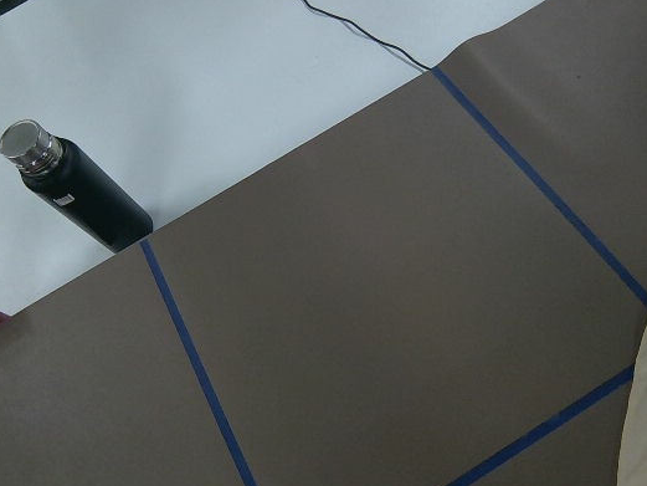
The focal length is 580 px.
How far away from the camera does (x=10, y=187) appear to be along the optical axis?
89.8cm

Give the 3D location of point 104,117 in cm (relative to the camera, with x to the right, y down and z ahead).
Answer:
(-34.3, -19.7, 92.1)

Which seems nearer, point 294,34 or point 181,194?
point 181,194

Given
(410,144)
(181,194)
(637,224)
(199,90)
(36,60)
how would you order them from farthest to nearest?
(36,60), (199,90), (181,194), (410,144), (637,224)

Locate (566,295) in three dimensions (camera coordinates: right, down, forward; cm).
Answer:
(23.4, 5.0, 54.6)

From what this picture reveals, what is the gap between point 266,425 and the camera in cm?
55.6

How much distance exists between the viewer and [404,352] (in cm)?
55.7

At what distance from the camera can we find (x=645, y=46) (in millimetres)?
644

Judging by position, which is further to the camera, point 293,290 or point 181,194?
point 181,194

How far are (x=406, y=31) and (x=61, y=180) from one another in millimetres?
531

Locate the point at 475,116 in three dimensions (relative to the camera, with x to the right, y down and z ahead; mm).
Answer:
(172, -144, 653)

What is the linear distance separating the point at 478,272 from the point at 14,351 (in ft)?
1.680

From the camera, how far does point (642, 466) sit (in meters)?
0.469

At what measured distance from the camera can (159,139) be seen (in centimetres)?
87.8

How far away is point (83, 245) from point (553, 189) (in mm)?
619

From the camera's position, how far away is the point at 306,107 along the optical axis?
844 mm

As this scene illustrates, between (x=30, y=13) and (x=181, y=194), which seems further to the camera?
(x=30, y=13)

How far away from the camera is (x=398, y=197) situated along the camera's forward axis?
0.631 meters

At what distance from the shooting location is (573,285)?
0.549 m

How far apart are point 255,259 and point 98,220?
0.693ft

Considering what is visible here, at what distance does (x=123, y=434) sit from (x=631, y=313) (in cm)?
50.5

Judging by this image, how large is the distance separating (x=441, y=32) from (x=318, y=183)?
0.358 m

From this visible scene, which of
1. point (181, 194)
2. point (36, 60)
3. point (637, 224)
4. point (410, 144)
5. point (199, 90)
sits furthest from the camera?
point (36, 60)
